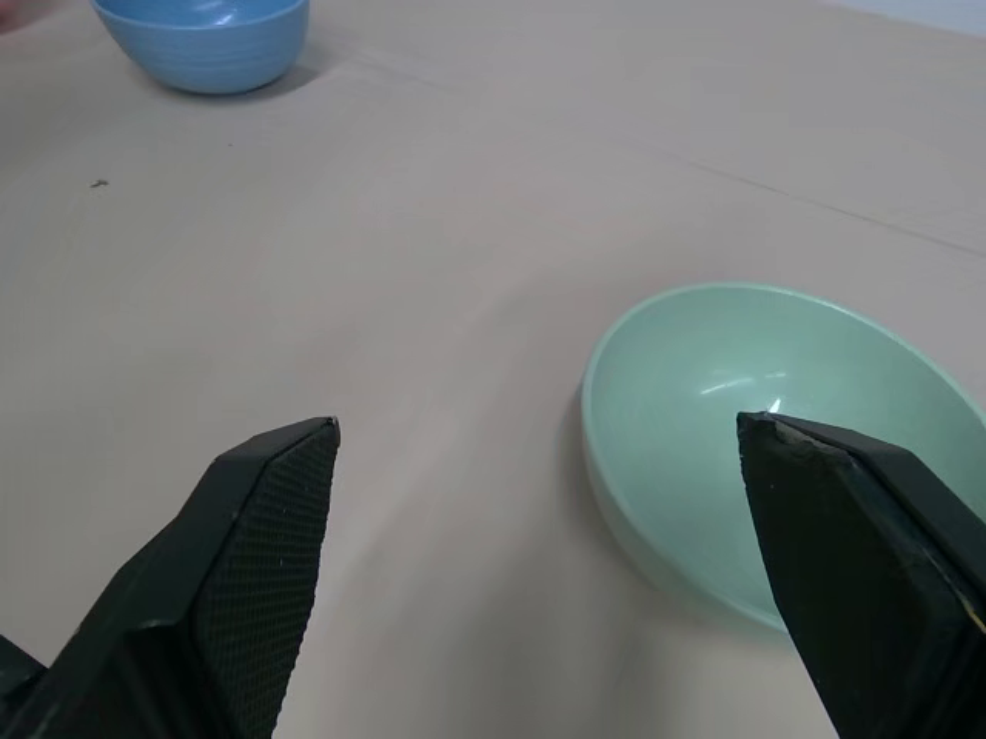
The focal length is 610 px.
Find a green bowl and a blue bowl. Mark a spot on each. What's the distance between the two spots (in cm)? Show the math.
Green bowl: pixel (700, 354), depth ≈ 23.8 cm
Blue bowl: pixel (190, 45), depth ≈ 34.2 cm
Offset in the image plane ≈ 31.0 cm
Depth offset = 34.2 − 23.8 = 10.4 cm
Straight-line distance = √(offset in the image plane² + depth offset²) = √(31.0² + 10.4²) = 32.7 cm
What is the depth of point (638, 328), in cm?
22.5
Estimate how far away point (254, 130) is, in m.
0.37
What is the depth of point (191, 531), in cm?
6.5
